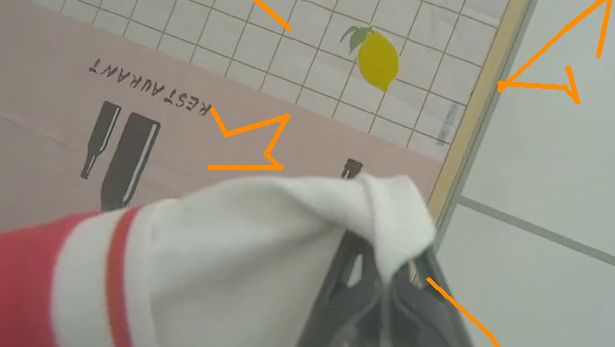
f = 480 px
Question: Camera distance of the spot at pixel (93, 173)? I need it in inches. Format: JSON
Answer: {"value_in": 26.3}

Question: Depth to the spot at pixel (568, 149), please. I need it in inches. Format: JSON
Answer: {"value_in": 27.9}

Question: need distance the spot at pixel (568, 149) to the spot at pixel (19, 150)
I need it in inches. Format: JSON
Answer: {"value_in": 31.0}

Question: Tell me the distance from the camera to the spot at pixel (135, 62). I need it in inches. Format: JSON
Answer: {"value_in": 26.2}

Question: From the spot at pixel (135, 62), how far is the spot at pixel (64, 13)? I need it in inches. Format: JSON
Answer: {"value_in": 4.8}

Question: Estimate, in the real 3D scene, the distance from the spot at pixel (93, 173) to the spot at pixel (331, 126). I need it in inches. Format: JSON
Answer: {"value_in": 12.6}

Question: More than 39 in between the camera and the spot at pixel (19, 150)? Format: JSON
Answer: {"value": false}

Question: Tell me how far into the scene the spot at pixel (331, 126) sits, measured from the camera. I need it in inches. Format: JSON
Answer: {"value_in": 24.3}

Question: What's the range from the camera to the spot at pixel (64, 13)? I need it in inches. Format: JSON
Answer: {"value_in": 27.0}

